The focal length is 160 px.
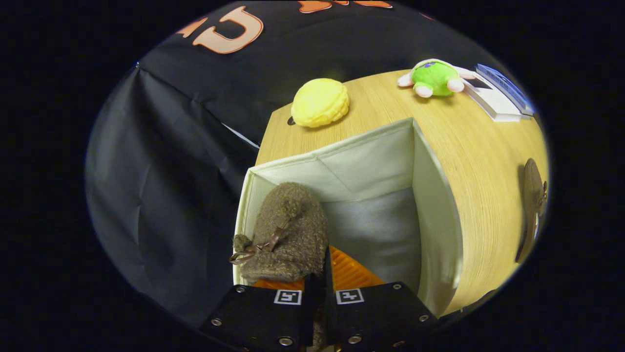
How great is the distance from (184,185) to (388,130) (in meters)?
0.788

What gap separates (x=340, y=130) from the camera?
379 millimetres

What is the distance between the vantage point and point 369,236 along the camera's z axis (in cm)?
23.2

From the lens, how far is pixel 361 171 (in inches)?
6.64

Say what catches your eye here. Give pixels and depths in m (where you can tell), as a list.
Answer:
- storage box (439, 230)
- brown fuzzy shoe (287, 235)
- green plush toy (434, 78)
- yellow plush toy (320, 102): 0.317 m

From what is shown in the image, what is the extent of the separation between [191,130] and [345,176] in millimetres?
773

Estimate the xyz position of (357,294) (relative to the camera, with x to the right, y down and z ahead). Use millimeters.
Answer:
(20, 65, 60)

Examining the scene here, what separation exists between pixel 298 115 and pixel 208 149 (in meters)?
0.559

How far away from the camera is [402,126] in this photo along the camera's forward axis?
10.5 cm

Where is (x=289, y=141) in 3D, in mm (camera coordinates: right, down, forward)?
(-83, -141, 464)

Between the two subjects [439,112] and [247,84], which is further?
[247,84]

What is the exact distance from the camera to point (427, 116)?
267 millimetres

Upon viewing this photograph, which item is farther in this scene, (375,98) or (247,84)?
(247,84)

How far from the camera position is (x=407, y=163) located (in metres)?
0.153

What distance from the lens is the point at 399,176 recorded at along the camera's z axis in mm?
183

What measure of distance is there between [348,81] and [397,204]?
20.41 inches

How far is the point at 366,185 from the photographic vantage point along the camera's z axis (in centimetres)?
20.2

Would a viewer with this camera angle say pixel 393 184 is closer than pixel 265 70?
Yes
